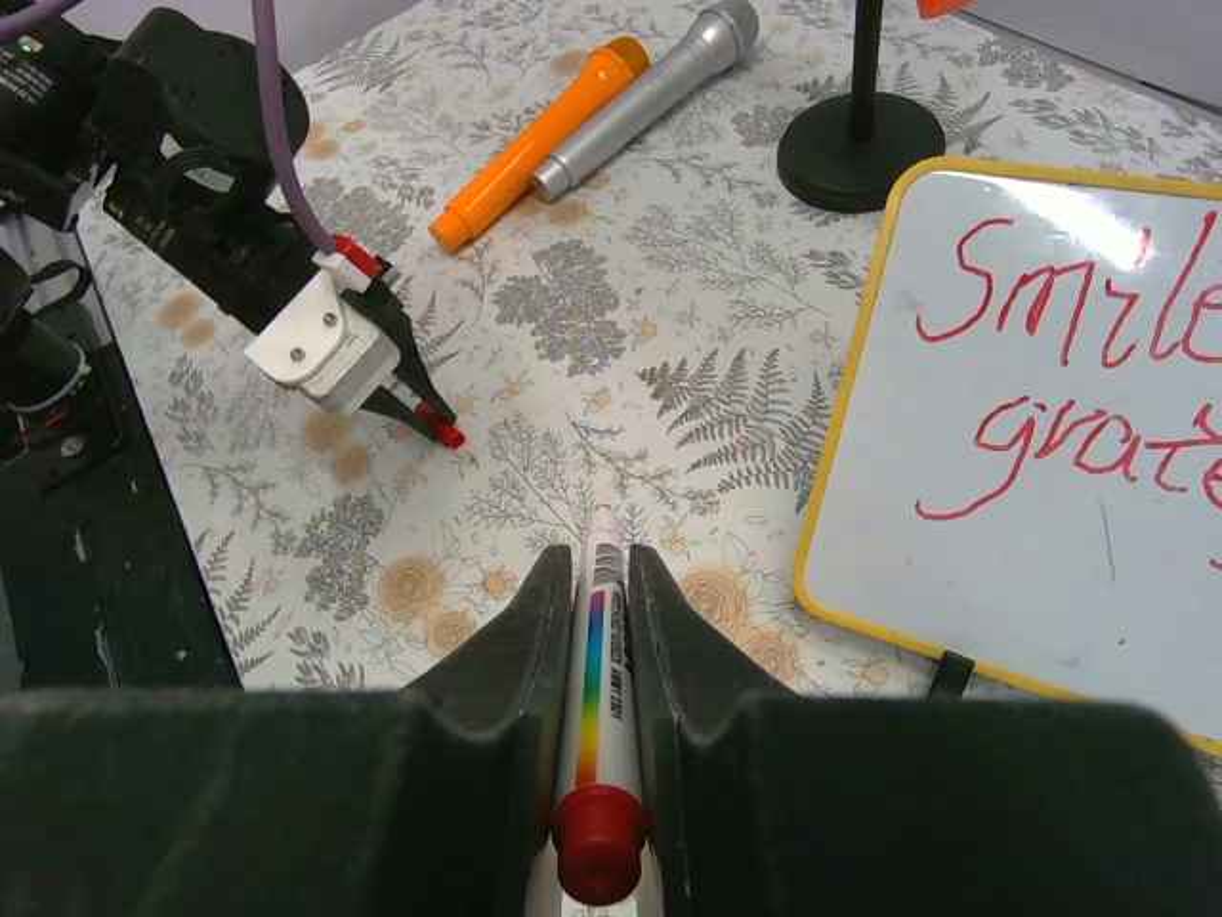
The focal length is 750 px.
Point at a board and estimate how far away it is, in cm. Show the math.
Location: (1016, 514)
Edge pixels: (1006, 679), (1056, 171)
Apparent size = sqrt((1056 - 1006)^2 + (679 - 171)^2) = 510 px
Real size: about 21.2 cm
Distance from the camera = focal length * real size / apparent size = 750 * 21.2 / 510 = 31.2 cm
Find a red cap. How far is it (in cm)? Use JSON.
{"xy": [600, 820], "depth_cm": 8.0}
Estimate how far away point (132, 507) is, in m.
0.517
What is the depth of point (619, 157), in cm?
59.7
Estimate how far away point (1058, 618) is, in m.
0.313
